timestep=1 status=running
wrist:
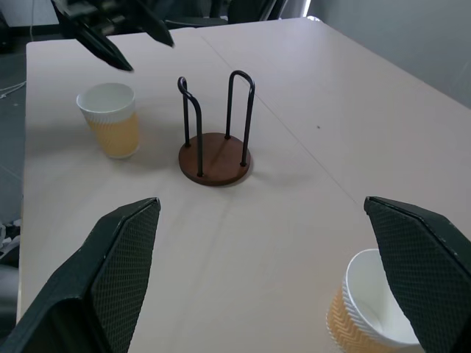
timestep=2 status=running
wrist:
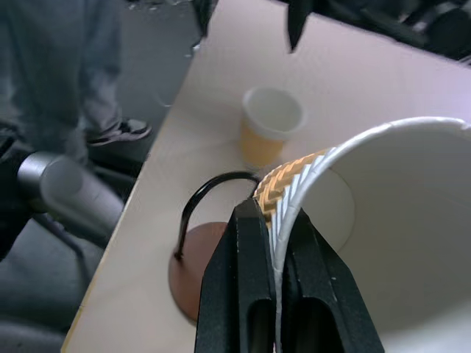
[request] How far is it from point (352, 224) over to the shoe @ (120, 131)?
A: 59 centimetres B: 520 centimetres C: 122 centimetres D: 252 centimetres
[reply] C
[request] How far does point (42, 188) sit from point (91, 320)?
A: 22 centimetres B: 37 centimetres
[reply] A
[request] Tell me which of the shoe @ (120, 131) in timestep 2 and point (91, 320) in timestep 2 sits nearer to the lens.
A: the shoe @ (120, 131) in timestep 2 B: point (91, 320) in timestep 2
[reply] B
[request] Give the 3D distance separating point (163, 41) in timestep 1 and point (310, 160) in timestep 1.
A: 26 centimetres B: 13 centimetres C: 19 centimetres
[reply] A
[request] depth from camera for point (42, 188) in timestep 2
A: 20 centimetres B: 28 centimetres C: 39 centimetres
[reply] C
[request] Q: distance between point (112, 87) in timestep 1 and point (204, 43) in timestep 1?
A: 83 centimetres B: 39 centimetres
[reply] B
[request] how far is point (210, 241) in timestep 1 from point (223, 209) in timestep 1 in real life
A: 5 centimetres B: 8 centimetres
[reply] A
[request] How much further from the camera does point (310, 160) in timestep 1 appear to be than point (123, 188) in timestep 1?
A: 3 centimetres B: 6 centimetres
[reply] B
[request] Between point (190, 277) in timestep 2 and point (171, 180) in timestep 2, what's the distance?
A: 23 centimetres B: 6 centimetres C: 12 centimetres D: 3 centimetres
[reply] C
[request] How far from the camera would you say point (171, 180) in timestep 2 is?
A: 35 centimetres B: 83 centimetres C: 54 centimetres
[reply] A
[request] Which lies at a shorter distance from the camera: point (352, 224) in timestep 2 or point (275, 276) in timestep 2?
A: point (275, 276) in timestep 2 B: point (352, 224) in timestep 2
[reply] A
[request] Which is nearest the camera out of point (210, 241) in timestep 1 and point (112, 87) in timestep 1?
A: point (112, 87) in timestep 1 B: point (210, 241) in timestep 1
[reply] B
